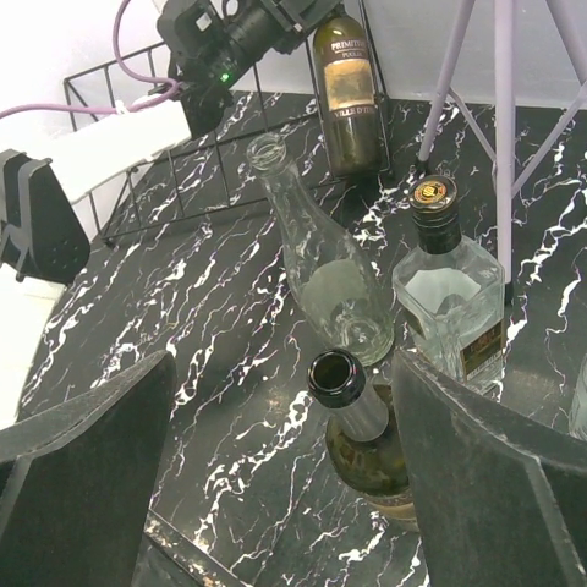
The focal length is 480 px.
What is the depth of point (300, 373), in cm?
57.5
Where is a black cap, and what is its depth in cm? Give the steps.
Location: (336, 373)
Opposite edges: (316, 358), (356, 399)
Span in the image = √((356 − 316)² + (399 − 358)²) = 57 px
Physical span ≈ 2.8 cm
Distance = focal length × physical span ÷ span in the image = 480 × 2.8 ÷ 57 = 23.6 cm
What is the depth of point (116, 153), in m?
0.531
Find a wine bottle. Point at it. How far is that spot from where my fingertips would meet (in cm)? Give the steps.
Where the fingertips would meet: at (282, 362), depth ≈ 14.9 cm
Wine bottle: at (344, 72), depth ≈ 63.2 cm
Ahead = object depth − fingertip depth = 63.2 − 14.9 = 48.3 cm
Right of the fingertips ≈ 7.8 cm
Down from the fingertips ≈ -31.9 cm
Total distance = √(ahead² + right² + down²) = √(48.3² + 7.8² + (-31.9)²) = 58.4 cm
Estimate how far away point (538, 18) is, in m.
0.583
